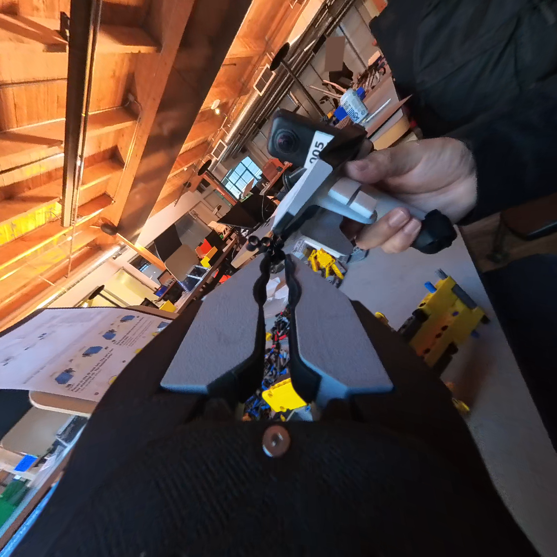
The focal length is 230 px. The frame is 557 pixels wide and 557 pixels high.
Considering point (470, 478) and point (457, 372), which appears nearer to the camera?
point (470, 478)

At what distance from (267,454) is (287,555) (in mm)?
14

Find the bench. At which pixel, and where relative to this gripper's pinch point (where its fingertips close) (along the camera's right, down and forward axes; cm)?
(401,286), offset (14.9, 2.5, 13.0)

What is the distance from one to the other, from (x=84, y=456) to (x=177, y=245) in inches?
91.47

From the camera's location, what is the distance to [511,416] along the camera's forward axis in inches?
5.57

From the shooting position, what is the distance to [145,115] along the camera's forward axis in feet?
13.363

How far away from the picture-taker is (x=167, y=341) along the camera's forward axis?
78 millimetres

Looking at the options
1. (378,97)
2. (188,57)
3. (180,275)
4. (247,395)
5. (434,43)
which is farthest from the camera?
(188,57)

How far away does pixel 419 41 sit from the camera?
0.796 meters

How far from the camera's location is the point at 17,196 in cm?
367.6

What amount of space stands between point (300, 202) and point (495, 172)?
182 millimetres

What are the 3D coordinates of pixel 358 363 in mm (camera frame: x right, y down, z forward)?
(24, 26, 71)

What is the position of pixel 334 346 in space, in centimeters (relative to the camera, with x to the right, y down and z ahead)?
(1.8, 2.2, 7.6)

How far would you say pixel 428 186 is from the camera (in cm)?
19.8

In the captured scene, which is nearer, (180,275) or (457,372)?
(457,372)

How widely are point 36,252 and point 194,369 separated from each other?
705.0 cm

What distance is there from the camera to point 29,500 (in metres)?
1.120

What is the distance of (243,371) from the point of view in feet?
0.226
